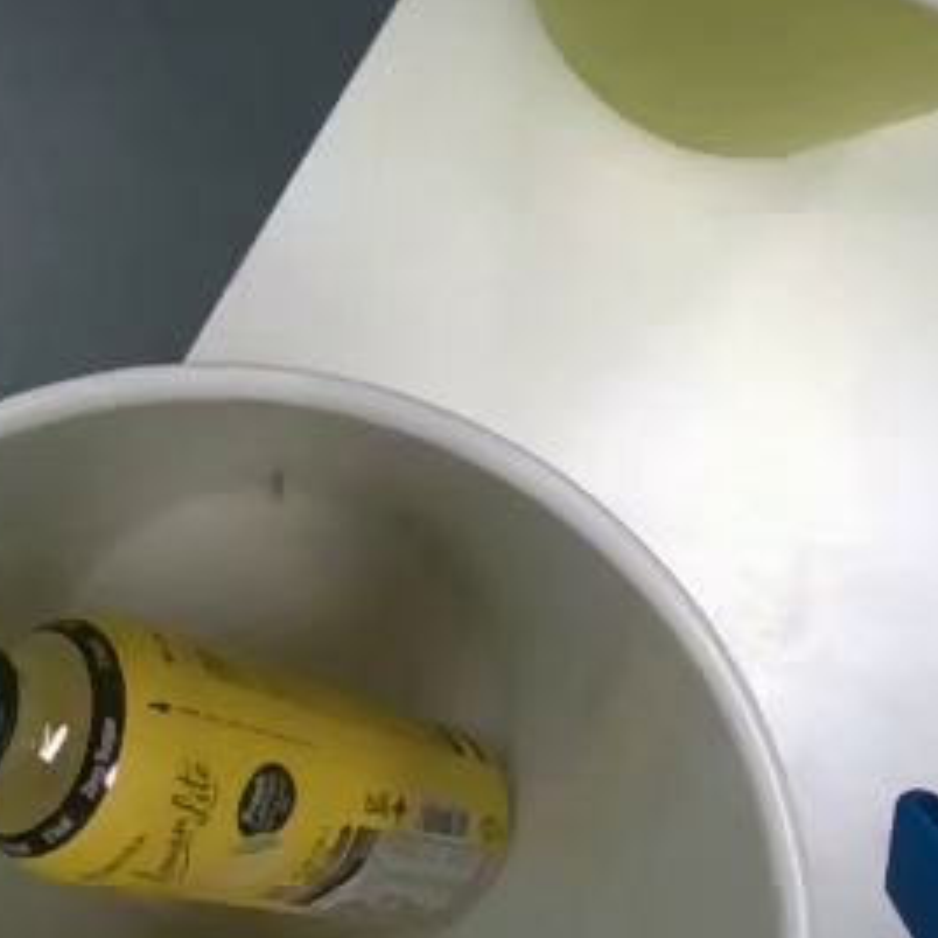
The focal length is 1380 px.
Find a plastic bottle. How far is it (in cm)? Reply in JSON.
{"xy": [208, 789], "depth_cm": 31.7}
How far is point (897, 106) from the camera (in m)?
0.337
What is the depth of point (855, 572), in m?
0.470
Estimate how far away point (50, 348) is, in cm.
46.7
